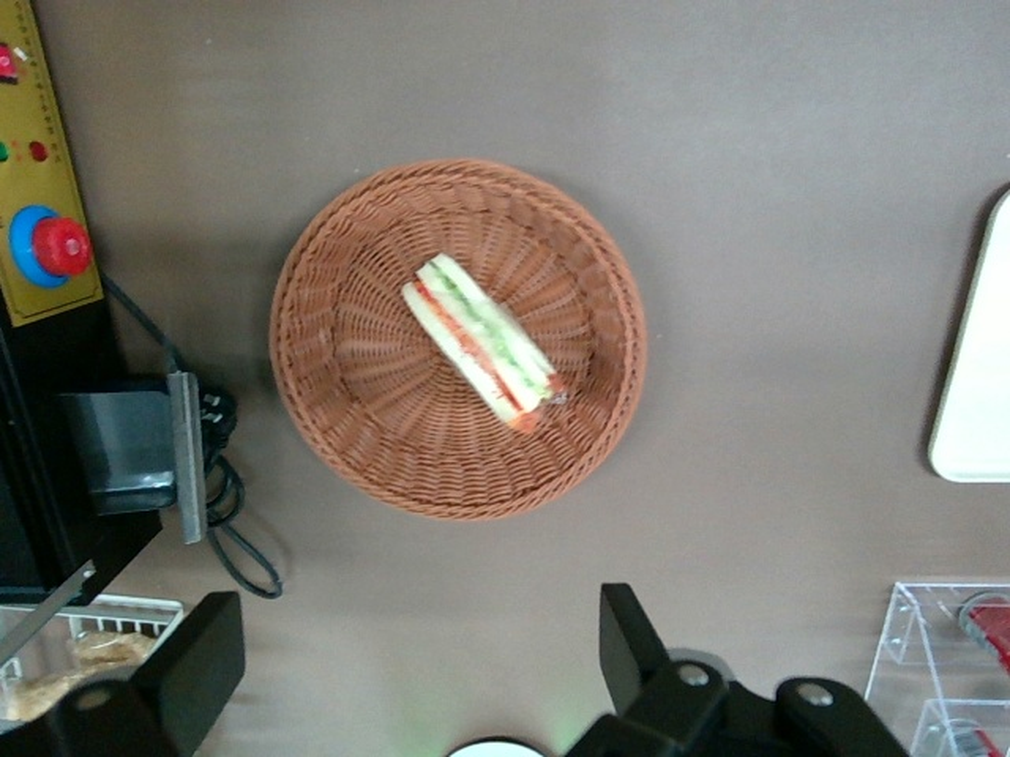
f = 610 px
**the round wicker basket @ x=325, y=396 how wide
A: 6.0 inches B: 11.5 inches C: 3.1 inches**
B

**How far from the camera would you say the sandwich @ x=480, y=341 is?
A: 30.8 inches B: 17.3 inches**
B

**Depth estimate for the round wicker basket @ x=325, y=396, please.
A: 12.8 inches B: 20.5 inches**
B

